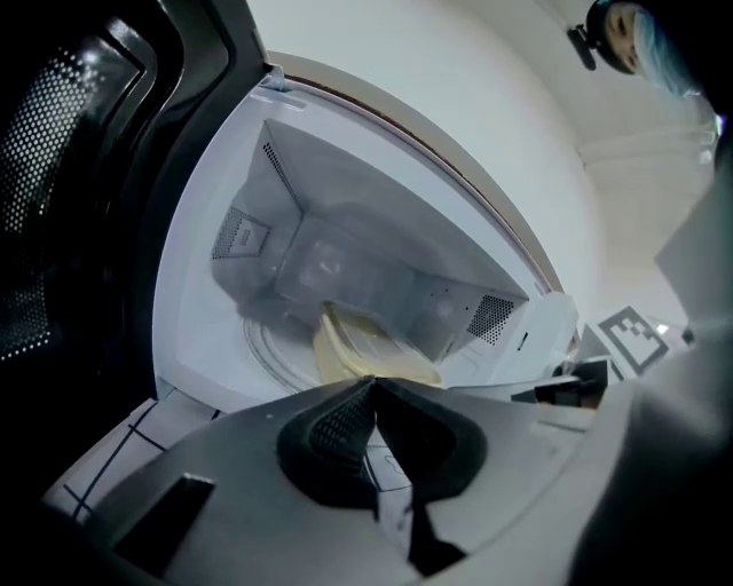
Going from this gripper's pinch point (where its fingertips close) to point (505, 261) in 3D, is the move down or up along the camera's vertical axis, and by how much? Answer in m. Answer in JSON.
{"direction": "up", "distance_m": 0.081}

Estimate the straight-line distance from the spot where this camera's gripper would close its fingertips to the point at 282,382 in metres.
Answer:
0.082

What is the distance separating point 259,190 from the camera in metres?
0.134

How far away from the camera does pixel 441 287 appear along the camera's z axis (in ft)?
0.982

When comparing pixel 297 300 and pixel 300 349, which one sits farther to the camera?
pixel 297 300

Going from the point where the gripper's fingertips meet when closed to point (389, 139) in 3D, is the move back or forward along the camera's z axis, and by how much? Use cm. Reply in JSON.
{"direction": "back", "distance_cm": 2.2}

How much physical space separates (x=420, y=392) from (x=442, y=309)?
0.720 ft

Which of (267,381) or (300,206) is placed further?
(300,206)

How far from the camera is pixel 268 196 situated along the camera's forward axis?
0.159 metres

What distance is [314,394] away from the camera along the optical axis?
7.9 centimetres

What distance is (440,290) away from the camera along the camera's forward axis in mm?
300

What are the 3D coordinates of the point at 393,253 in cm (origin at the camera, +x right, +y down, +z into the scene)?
(5.3, -8.1, 35.5)

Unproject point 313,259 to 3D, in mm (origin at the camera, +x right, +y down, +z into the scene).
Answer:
(-115, -69, 351)

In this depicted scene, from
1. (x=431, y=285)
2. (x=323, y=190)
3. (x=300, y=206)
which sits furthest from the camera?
(x=431, y=285)

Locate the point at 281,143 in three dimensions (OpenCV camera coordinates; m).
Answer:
(-0.061, -0.104, 0.091)

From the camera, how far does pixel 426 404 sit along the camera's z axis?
2.66 inches

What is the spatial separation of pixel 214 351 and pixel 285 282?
0.794ft

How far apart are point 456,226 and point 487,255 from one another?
42 millimetres

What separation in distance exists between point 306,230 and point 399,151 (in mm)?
281

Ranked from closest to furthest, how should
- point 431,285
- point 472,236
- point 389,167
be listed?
point 389,167
point 472,236
point 431,285

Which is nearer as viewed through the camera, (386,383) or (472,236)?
(386,383)

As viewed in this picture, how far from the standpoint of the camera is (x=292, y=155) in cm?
10.5

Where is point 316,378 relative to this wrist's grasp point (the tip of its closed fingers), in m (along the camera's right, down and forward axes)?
(-0.057, 0.028, 0.040)

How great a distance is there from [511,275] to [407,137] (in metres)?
0.144

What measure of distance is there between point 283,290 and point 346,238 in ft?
0.557

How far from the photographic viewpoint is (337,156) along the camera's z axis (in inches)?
3.64

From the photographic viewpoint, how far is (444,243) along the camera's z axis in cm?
15.7
